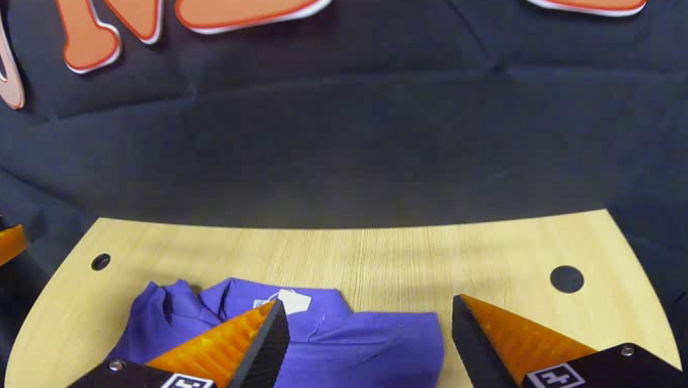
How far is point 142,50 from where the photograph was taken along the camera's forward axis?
0.937ft

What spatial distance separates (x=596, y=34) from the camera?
218mm

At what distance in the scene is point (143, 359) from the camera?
344 mm

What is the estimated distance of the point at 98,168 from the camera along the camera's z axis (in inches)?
18.48

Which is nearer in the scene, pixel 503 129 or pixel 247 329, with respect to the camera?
pixel 247 329

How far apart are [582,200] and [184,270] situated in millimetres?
685

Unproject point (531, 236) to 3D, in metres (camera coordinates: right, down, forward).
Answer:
(0.300, 0.085, 0.465)

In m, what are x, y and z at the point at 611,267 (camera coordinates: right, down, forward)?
(0.409, 0.142, 0.370)

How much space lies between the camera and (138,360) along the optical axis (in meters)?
0.34

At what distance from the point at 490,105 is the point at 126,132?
0.49 m

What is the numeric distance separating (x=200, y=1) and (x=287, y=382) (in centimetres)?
47.0

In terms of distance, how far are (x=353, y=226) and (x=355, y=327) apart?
203mm

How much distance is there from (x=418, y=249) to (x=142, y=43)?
49.0cm

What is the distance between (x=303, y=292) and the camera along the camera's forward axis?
439 millimetres

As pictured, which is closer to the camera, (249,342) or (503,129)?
(249,342)

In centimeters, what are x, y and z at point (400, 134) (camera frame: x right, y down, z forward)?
(6.4, -7.6, 36.5)

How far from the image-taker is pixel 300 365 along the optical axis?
1.134 feet

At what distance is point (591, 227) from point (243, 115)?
0.57 m

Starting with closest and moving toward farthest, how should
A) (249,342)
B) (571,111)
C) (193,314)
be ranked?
(249,342)
(571,111)
(193,314)

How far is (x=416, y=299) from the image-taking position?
0.42 meters

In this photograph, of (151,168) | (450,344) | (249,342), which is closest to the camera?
(249,342)

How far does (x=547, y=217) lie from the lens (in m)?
0.49

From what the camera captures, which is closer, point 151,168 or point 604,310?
point 604,310
